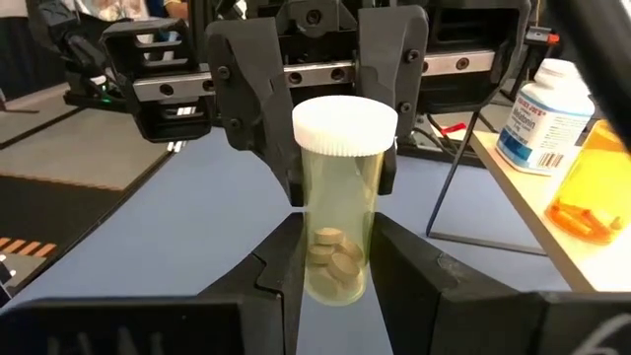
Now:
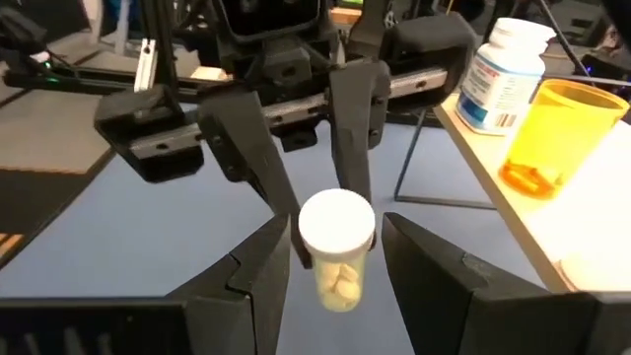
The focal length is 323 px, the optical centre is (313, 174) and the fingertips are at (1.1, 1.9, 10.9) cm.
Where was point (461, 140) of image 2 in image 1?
[503, 176]
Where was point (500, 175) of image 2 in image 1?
[547, 214]
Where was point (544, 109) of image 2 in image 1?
[597, 148]
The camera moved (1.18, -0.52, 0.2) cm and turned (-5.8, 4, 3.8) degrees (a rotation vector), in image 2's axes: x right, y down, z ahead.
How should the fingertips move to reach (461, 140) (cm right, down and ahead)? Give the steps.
Match in image 1: (503, 176)
Lens distortion: small
Without the rotation = (503, 176) rotated by (5.8, -4, -3.8) degrees = (474, 132)
Shift in x = 474 − 461 = 13 px
Pixels from centre = 474 − 313 = 161 px
Depth = (focal length × move right − pixels from centre × move ahead) / shift = (323 × 1.18 − 161 × 0.2) / 13 = (381.14 − 32.2) / 13 = 348.94 / 13 = 26.8 cm
Right of the camera ≈ 12.5 cm
Down from the camera ≈ -2.9 cm
From the fingertips = (right, down, depth) − fingertips = (12.5, -2.9, 26.8) − (1.1, 1.9, 10.9) = (11.4, -4.8, 15.9) cm
Would the fingertips close on that exact spot? no
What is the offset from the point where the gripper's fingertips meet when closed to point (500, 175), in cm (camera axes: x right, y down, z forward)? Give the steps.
Match in image 1: (547, 214)
Lens distortion: small, but the point shifts too little to triangulate reliably
Estimated depth ≈ 21.9 cm
Right of the camera = (x − centre x) × depth / focal length = (500 − 313) × 21.9 / 323 = 12.7 cm
Down from the camera = (y − centre y) × depth / focal length = (175 − 174) × 21.9 / 323 = 0.1 cm
From the fingertips = (right, down, depth) − fingertips = (12.7, 0.1, 21.9) − (1.1, 1.9, 10.9) = (11.6, -1.8, 11.0) cm
Would the fingertips close on that exact spot? no
